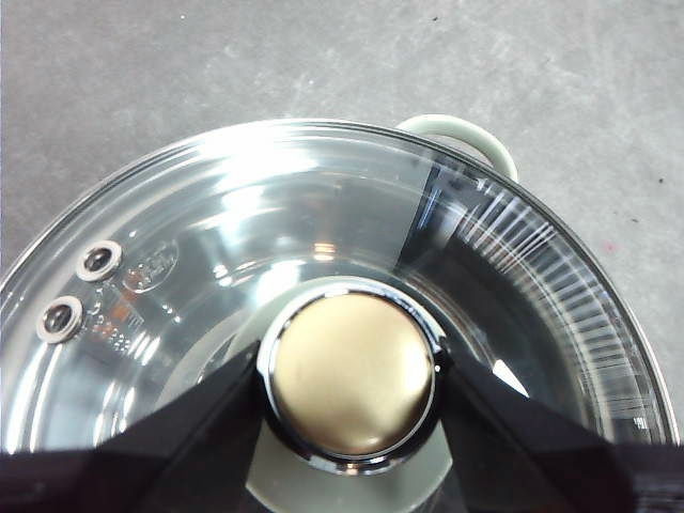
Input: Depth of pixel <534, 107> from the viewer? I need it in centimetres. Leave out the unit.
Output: 42.2
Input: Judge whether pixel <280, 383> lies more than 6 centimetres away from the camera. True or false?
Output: True.
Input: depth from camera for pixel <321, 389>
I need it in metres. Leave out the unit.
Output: 0.105
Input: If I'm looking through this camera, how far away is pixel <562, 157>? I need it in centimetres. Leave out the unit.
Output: 40.2
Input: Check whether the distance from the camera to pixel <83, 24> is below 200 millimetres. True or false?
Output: False.
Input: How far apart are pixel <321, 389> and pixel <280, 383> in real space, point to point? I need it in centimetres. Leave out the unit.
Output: 0.9
